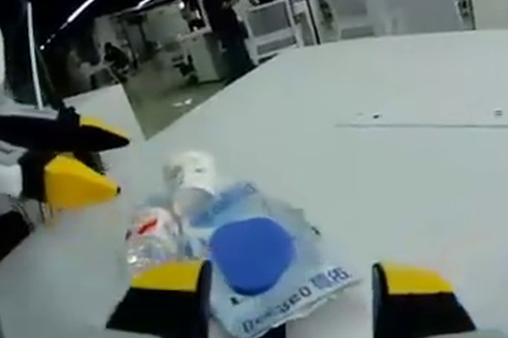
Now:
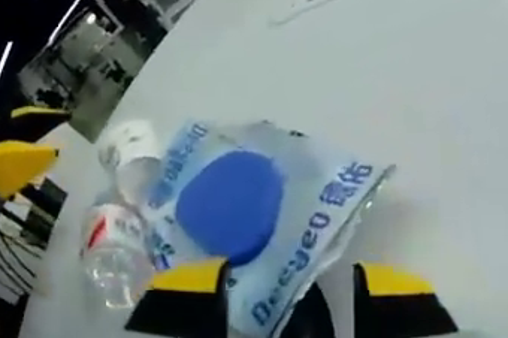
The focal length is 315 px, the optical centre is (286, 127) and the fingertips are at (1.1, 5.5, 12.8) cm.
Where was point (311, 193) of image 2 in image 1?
[307, 274]
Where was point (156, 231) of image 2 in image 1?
[189, 244]
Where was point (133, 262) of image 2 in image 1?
[166, 258]
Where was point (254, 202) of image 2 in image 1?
[268, 261]
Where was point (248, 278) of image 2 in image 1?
[246, 304]
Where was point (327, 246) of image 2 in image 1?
[302, 306]
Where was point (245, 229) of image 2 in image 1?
[255, 275]
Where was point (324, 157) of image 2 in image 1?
[325, 255]
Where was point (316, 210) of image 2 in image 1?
[305, 284]
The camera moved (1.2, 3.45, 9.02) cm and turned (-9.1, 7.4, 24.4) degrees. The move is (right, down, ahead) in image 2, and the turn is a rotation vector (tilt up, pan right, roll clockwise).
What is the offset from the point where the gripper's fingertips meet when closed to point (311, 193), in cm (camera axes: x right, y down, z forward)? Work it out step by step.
In image 1: (307, 274)
Lens distortion: too large to triangulate
Depth by eye ~ 15.3 cm
Right of the camera = (x - centre x) * depth / focal length = (311 - 286) * 15.3 / 315 = 1.2 cm
Down from the camera = (y - centre y) * depth / focal length = (193 - 127) * 15.3 / 315 = 3.2 cm
From the fingertips = (right, down, depth) - fingertips = (1.2, 3.2, 15.3) - (1.1, 5.5, 12.8) = (0.1, -2.3, 2.5) cm
If I closed now, would that point be between the fingertips? no
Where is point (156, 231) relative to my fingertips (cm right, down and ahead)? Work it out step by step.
In image 1: (189, 244)
Lens distortion: too large to triangulate
Depth by eye ~ 22.9 cm
Right of the camera ~ -10.5 cm
Down from the camera ~ 8.4 cm
From the fingertips = (right, down, depth) - fingertips = (-10.5, 8.4, 22.9) - (1.1, 5.5, 12.8) = (-11.6, 2.9, 10.1) cm
If I closed now, would that point be between the fingertips? no
